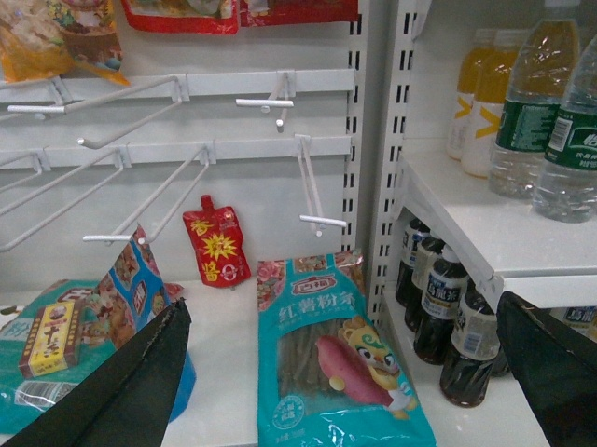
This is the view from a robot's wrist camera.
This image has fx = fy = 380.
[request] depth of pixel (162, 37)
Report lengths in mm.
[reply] 514 millimeters
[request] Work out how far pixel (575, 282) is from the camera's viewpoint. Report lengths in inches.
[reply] 13.1 inches
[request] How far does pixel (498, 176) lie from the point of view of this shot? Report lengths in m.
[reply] 0.470 meters
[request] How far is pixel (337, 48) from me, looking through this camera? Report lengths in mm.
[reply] 552 millimeters
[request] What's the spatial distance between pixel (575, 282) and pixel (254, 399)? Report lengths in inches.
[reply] 15.5 inches
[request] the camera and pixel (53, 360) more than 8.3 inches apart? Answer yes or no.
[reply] yes
